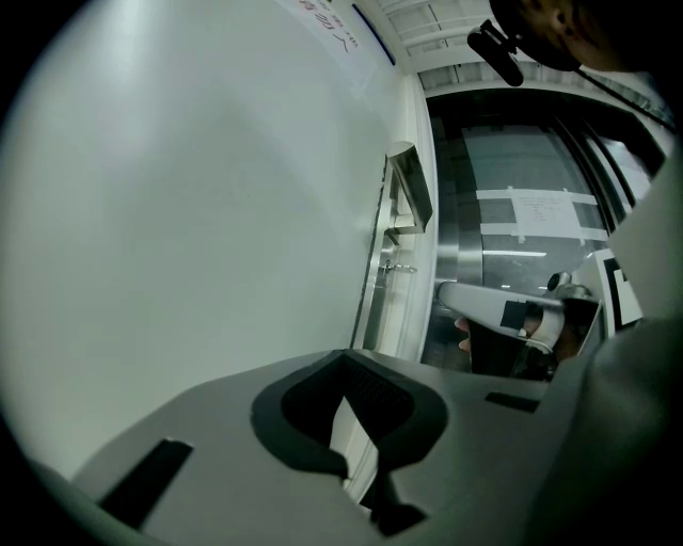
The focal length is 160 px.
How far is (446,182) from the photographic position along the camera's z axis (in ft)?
1.85

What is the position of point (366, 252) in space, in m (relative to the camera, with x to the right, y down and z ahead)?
(0.033, -0.026, 0.197)

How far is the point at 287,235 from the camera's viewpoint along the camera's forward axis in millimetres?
107

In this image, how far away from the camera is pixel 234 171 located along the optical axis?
0.07m

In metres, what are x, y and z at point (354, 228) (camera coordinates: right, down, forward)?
(0.016, -0.049, 0.172)

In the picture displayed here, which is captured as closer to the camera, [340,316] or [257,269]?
[257,269]

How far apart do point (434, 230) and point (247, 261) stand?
36.6 cm

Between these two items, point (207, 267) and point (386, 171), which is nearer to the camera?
point (207, 267)

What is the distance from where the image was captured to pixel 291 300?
0.11m

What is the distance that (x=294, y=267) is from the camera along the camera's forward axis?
11.4 centimetres

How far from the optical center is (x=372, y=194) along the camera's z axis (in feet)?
0.66

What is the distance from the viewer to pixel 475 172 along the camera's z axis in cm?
54.0

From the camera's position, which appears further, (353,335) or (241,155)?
(353,335)

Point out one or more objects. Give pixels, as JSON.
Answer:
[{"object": "small metal stub", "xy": [398, 269]}]

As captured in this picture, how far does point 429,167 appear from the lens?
336mm

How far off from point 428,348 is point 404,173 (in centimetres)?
48.0

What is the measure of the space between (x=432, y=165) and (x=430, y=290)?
33.7 centimetres

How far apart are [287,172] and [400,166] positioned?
9.0 cm
